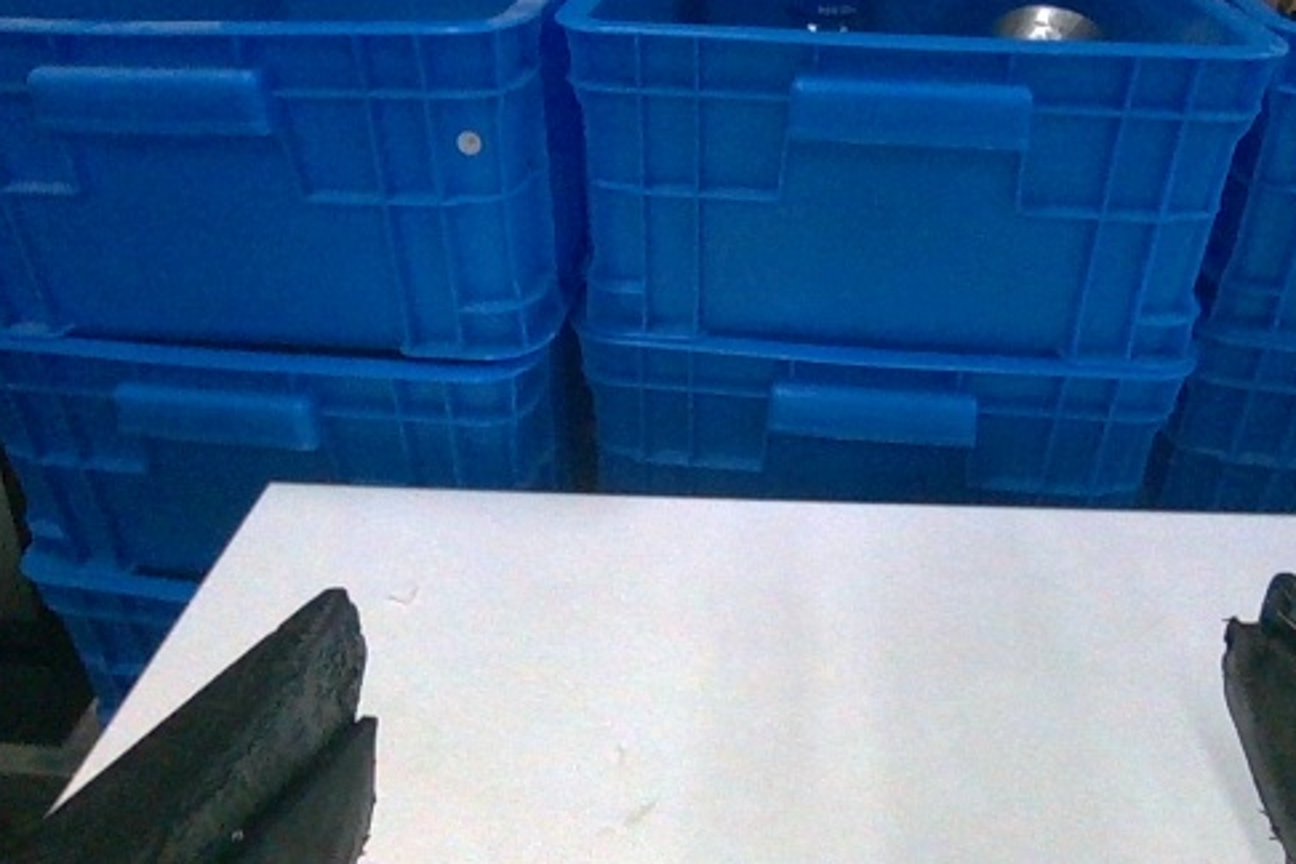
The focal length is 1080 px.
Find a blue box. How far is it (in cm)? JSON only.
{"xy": [934, 185], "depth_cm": 49.2}
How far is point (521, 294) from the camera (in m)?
0.510
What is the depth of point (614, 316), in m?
0.548
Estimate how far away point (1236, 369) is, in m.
0.566
